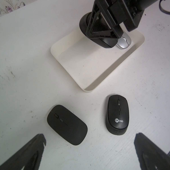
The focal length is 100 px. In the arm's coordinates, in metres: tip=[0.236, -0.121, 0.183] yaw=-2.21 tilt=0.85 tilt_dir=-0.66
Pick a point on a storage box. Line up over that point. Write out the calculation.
Storage box: at (89, 89)
Where the gripper would land: (89, 128)
Error right in the picture ≈ -0.001 m
Error up in the picture ≈ 0.104 m
Picture right, in the arm's axes = (cos(yaw), sin(yaw)) = (cos(-2.21), sin(-2.21)) = (-0.597, -0.803)
Picture up, in the arm's axes = (-sin(yaw), cos(yaw)) = (0.803, -0.597)
Move = error right × picture right + error up × picture up = -0.001 × (-0.597, -0.803) + 0.104 × (0.803, -0.597) = (0.084, -0.061) m
Target = tip + move = (0.236, -0.121) + (0.084, -0.061) = (0.320, -0.182) m
Length of the move = √(0.084² + (-0.061)²) = 0.104 m
Already lined up (within 0.02 m)? 0.104 ≥ 0.02, so no
